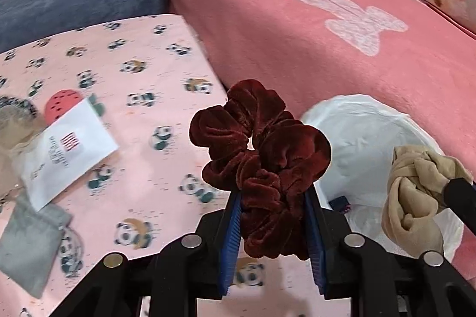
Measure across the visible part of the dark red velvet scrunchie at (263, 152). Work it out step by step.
Physical size ≈ 4.7 cm
Opposite edges: (236, 192), (326, 138)
Size in pixels = √((326 − 236)² + (192 − 138)²) = 105 px
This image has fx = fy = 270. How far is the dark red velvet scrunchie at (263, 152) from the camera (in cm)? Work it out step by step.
Depth = focal length × physical size ÷ size in pixels = 270 × 4.7 ÷ 105 = 12.1 cm
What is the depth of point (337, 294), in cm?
6.5
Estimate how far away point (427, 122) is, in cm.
35.5
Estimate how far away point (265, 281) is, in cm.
20.0
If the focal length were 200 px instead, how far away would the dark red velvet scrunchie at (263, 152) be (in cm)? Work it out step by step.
Depth = focal length × physical size ÷ size in pixels = 200 × 4.7 ÷ 105 = 9.0 cm
